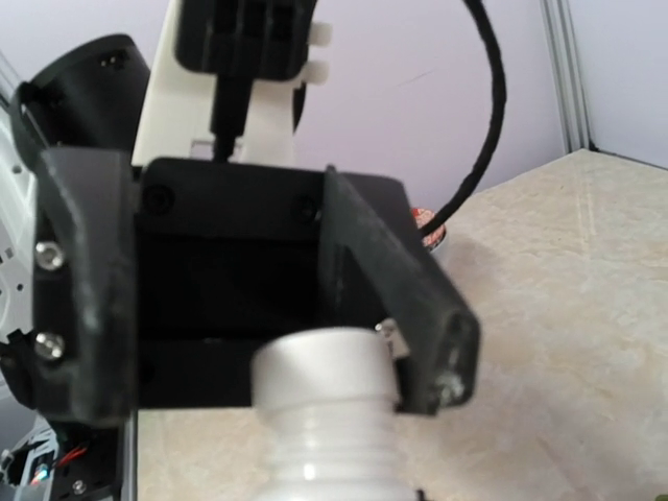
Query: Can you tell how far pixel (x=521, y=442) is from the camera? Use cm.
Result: Pixel (x=521, y=442) appears at a camera distance of 34.5 cm.
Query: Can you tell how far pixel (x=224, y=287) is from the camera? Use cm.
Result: Pixel (x=224, y=287) appears at a camera distance of 14.2 cm.
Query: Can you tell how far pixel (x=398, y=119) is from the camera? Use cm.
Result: Pixel (x=398, y=119) appears at a camera distance of 72.5 cm.
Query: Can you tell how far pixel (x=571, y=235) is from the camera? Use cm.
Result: Pixel (x=571, y=235) appears at a camera distance of 56.4 cm.
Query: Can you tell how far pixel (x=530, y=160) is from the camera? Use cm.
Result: Pixel (x=530, y=160) appears at a camera distance of 81.7 cm.
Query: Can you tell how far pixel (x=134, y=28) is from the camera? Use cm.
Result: Pixel (x=134, y=28) appears at a camera distance of 58.9 cm.
